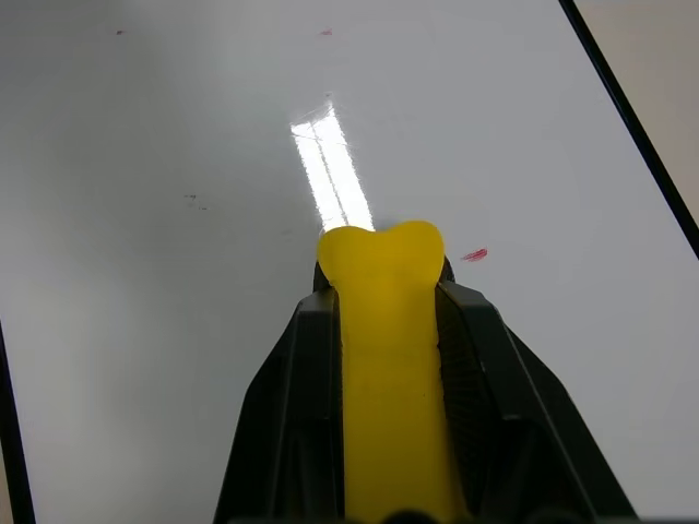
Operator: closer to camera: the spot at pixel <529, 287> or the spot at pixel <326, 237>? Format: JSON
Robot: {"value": "spot at pixel <326, 237>"}
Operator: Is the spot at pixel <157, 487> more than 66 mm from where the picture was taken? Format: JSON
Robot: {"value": true}
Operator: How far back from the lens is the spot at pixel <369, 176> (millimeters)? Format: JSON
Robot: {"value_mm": 129}
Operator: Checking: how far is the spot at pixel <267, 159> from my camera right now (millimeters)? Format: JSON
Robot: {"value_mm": 127}
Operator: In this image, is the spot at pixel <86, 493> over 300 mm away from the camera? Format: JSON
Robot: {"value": false}
